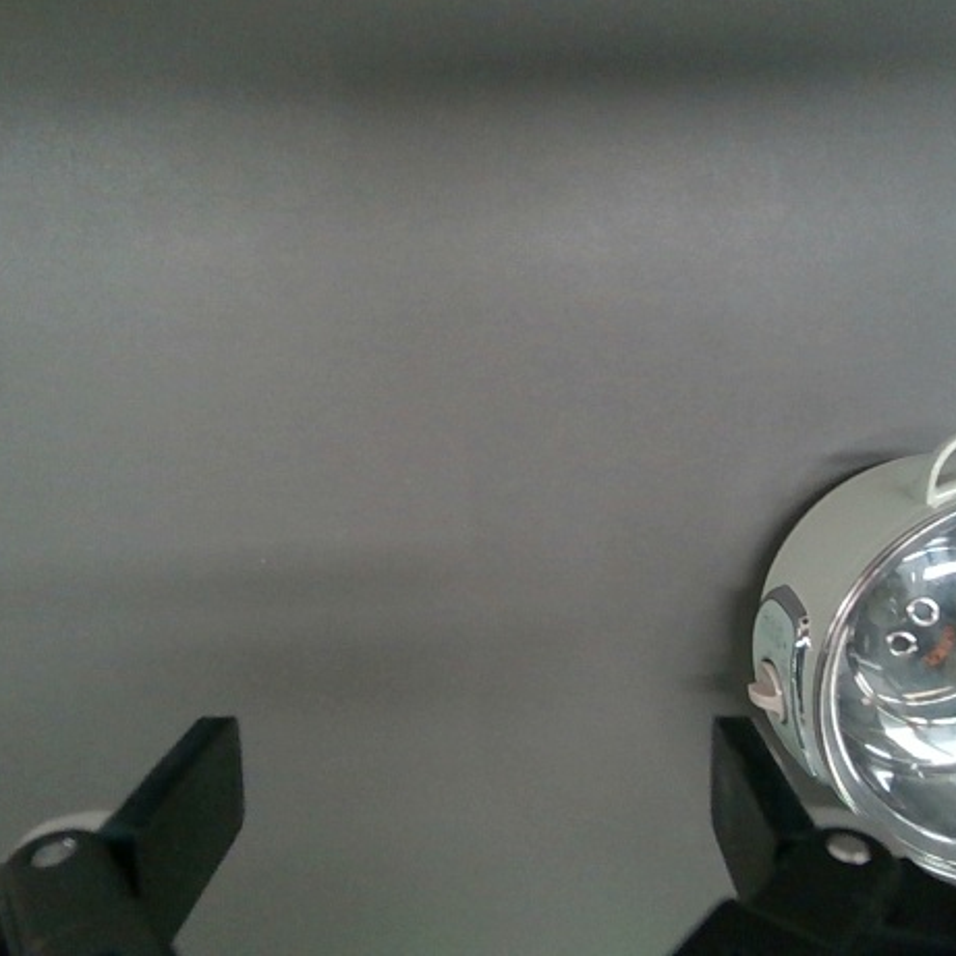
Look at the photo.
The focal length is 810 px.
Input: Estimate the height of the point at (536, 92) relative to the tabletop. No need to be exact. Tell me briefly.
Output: Its height is 0 mm.
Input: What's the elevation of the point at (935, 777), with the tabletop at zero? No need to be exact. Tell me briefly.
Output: Its height is 109 mm.
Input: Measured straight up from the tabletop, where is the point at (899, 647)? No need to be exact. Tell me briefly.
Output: It's 99 mm up.
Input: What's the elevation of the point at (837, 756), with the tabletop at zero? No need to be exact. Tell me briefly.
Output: Its height is 122 mm.
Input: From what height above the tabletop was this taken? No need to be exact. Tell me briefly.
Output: It's 570 mm up.
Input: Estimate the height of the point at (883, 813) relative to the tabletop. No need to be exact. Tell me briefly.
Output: Its height is 128 mm.
